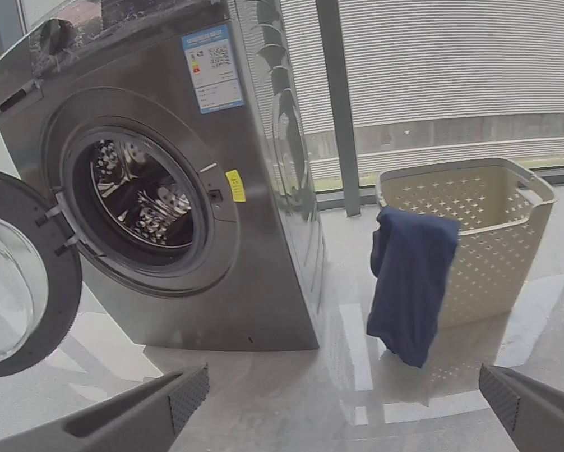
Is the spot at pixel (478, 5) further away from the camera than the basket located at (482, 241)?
yes

